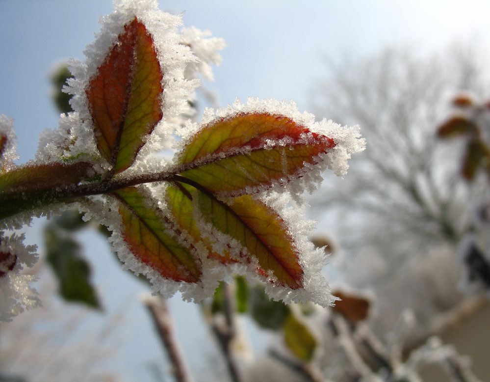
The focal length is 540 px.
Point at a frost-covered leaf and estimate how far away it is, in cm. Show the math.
Pixel: (250, 152)
Endpoints: (178, 162), (334, 142)
Size in pixels = √((334 - 178)² + (162 - 142)²) = 157 px
Real size ≈ 3.2 cm
Distance from the camera = focal length · real size / size in pixels = 540 · 3.2 / 157 = 11.0 cm
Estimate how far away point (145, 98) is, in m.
0.110
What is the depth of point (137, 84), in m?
0.111
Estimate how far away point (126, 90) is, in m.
0.111
